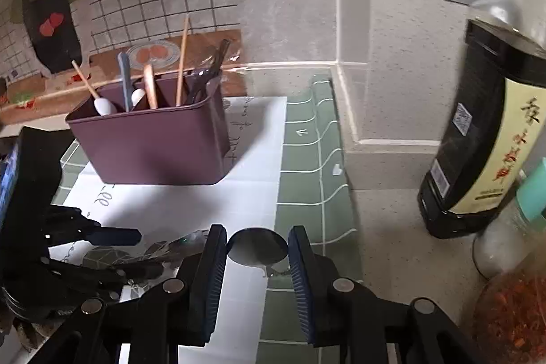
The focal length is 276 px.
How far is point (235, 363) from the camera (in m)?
0.172
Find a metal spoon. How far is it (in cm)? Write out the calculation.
Pixel: (258, 247)
Opposite edges: (249, 266), (266, 228)
Apparent size = √((266 - 249)² + (266 - 228)²) = 42 px
Real size ≈ 2.2 cm
Depth = focal length × real size / apparent size = 276 × 2.2 / 42 = 14.5 cm
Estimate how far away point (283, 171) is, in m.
0.322
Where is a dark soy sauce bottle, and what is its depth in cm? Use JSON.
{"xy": [490, 128], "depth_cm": 14.0}
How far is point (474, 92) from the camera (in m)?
0.146
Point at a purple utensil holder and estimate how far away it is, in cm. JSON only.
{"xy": [155, 137], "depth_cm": 27.4}
